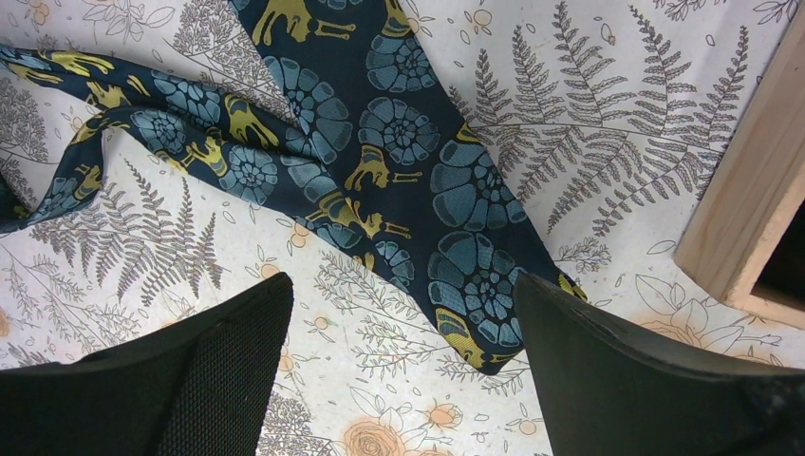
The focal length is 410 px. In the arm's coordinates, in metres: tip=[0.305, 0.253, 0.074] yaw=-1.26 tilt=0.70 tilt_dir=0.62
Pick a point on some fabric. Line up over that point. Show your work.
Fabric: at (381, 175)
Going straight down, the gripper lands at: (424, 257)
Offset right in the picture: about -0.022 m
Offset up in the picture: about 0.035 m
Picture right, in the arm's axes = (cos(yaw), sin(yaw)) = (cos(-1.26), sin(-1.26)) = (0.306, -0.952)
Picture up, in the arm's axes = (-sin(yaw), cos(yaw)) = (0.952, 0.306)
Move = offset right * picture right + offset up * picture up = -0.022 * (0.306, -0.952) + 0.035 * (0.952, 0.306) = (0.027, 0.032) m
New position = tip + move = (0.305, 0.253) + (0.027, 0.032) = (0.332, 0.285) m
Distance to move = sqrt(0.027^2 + 0.032^2) = 0.042 m
Lined up before the move (within 0.02 m)? 0.042 >= 0.02, so no
